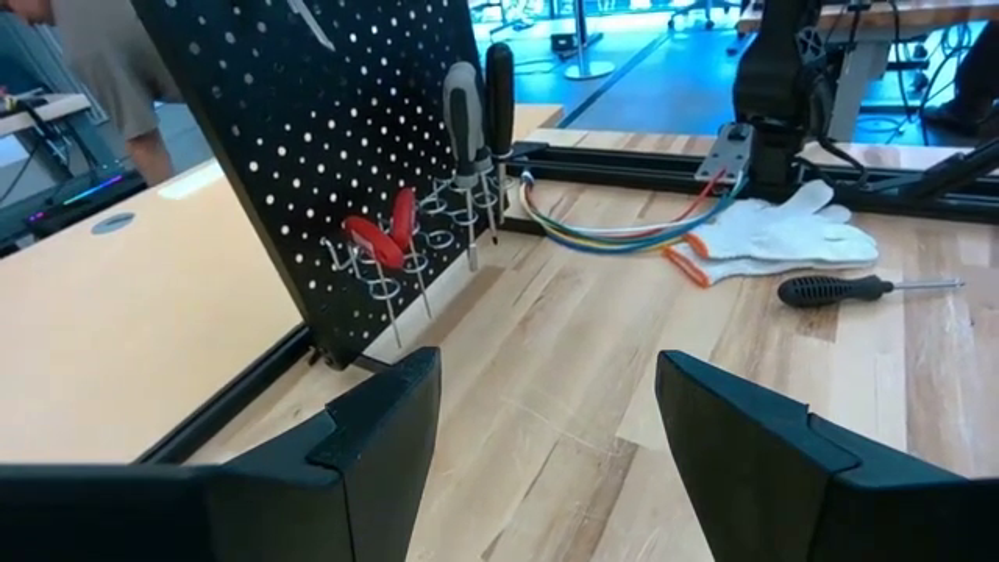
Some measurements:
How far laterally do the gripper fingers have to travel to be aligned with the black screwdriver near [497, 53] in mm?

left: 19 mm

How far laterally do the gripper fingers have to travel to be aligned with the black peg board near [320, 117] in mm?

left: 151 mm

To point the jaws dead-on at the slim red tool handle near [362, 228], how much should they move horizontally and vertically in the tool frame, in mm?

left: 126 mm, then down: 42 mm

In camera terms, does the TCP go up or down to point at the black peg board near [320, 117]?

up

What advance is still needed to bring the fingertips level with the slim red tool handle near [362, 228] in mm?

305 mm

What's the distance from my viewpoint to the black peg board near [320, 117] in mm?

383 mm

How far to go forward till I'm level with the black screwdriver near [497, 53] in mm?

419 mm

